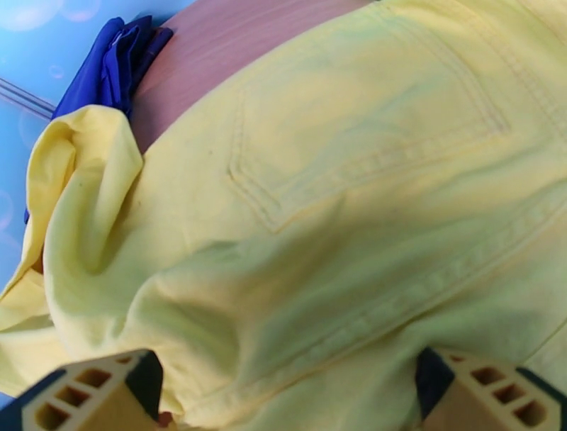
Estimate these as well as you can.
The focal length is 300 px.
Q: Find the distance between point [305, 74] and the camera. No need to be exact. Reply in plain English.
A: The distance between the lens and point [305, 74] is 6 in.
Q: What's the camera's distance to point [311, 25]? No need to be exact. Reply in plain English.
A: The photo places point [311, 25] at a depth of 7 in.
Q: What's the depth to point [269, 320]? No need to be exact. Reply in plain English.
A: The distance between the lens and point [269, 320] is 4 in.
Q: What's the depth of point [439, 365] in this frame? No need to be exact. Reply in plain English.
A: The range from the camera to point [439, 365] is 3 in.
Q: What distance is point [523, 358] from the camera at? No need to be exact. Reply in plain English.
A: The camera is separated from point [523, 358] by 3 in.
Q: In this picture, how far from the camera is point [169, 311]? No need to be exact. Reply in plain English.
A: Judging by eye, point [169, 311] is 5 in from the camera.
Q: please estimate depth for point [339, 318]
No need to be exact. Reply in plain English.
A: The camera sees point [339, 318] at a depth of 4 in.
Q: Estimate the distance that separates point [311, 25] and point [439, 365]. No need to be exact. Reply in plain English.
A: The direct distance between point [311, 25] and point [439, 365] works out to 8 in.
